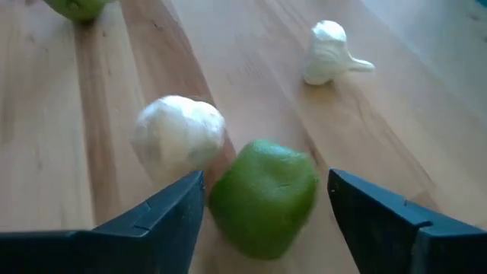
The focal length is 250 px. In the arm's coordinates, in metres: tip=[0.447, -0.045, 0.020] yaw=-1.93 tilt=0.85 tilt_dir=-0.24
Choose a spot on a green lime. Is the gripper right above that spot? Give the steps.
Green lime: pixel (261, 202)
Where the gripper would land: (272, 179)
Error right in the image: about -0.004 m
Error up in the image: about -0.012 m
Image right, in the arm's axes = (cos(yaw), sin(yaw)) = (cos(-1.93), sin(-1.93)) = (-0.352, -0.936)
Image up, in the arm's axes = (-sin(yaw), cos(yaw)) = (0.936, -0.352)
Move = error right * image right + error up * image up = -0.004 * (-0.352, -0.936) + (-0.012) * (0.936, -0.352) = (-0.010, 0.008) m
Goal = tip + move = (0.447, -0.045) + (-0.010, 0.008) = (0.437, -0.037) m
Length of the move = sqrt((-0.010)^2 + 0.008^2) = 0.013 m
Lined up (within 0.02 m)? 0.013 < 0.02, so yes
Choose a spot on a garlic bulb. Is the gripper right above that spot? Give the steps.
Garlic bulb: pixel (329, 59)
Where the gripper would land: (272, 179)
Error right in the image: about 0.034 m
Error up in the image: about 0.068 m
Image right, in the arm's axes = (cos(yaw), sin(yaw)) = (cos(-1.93), sin(-1.93)) = (-0.352, -0.936)
Image up, in the arm's axes = (-sin(yaw), cos(yaw)) = (0.936, -0.352)
Move = error right * image right + error up * image up = 0.034 * (-0.352, -0.936) + 0.068 * (0.936, -0.352) = (0.052, -0.056) m
Goal = tip + move = (0.447, -0.045) + (0.052, -0.056) = (0.499, -0.101) m
Length of the move = sqrt(0.052^2 + (-0.056)^2) = 0.076 m
Lined up (within 0.02 m)? 0.076 >= 0.02, so no
